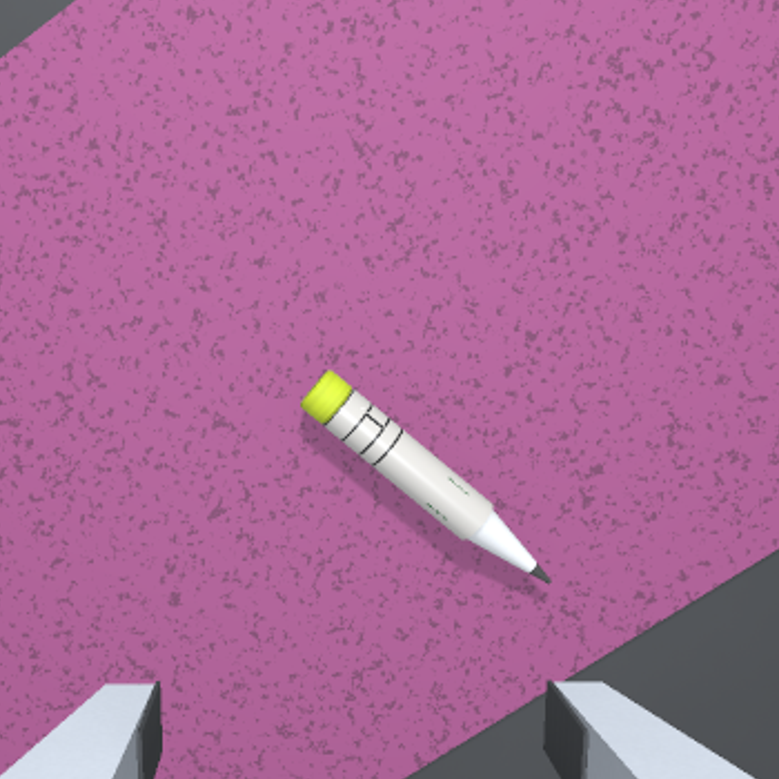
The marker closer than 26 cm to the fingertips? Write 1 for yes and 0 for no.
1
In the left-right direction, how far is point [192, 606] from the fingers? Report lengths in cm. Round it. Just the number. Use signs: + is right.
-5
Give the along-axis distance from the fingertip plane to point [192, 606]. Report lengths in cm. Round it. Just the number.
17
